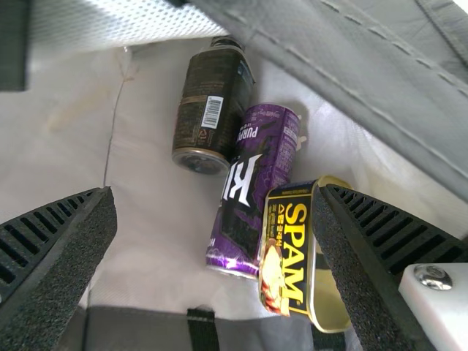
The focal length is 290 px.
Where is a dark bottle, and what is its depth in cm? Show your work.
Location: (214, 106)
Endpoints: (182, 95), (243, 113)
Apparent span = sqrt((243 - 182)**2 + (113 - 95)**2) = 64 px
True span ~ 6.7 cm
Distance = focal length * true span / apparent span = 290 * 6.7 / 64 = 30.4 cm
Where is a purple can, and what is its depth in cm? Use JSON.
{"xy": [256, 187], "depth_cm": 23.6}
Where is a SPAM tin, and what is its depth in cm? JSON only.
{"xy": [292, 253], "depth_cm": 20.7}
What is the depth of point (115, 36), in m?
0.07
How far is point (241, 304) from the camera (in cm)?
24.6
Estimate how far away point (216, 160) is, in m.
0.27
